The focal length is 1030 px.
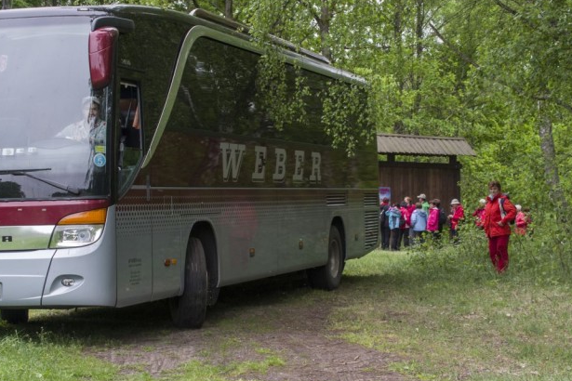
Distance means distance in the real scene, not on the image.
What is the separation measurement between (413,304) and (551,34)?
441 centimetres

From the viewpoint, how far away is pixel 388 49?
19064mm

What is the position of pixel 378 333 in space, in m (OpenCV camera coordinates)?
(1.01, 1.57, 11.49)

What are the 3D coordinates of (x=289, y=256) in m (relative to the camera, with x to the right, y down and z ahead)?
(0.05, 0.99, 15.47)

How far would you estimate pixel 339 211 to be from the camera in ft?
59.9

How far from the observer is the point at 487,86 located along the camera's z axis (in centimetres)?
1694

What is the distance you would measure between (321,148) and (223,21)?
13.3 feet

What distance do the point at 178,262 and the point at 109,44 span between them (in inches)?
121

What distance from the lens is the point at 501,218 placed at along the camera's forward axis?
18.1 metres

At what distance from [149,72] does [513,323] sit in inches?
194

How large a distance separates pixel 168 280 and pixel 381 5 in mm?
6259

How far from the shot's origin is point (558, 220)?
19434 millimetres

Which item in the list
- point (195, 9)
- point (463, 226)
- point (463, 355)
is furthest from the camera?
point (463, 226)

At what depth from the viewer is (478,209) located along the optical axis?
23.9 metres

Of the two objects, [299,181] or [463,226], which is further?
[463,226]

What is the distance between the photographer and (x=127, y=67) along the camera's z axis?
10653 mm

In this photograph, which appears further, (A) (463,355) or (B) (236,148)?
(B) (236,148)

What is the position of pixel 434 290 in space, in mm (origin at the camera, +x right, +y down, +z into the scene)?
(2284, 1535, 16048)

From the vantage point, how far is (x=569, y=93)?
17.1 meters

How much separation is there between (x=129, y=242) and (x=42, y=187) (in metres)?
1.07

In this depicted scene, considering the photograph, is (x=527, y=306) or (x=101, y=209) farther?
(x=527, y=306)

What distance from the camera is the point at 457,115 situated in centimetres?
4742

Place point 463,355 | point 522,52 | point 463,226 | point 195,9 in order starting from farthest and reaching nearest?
point 463,226, point 522,52, point 195,9, point 463,355
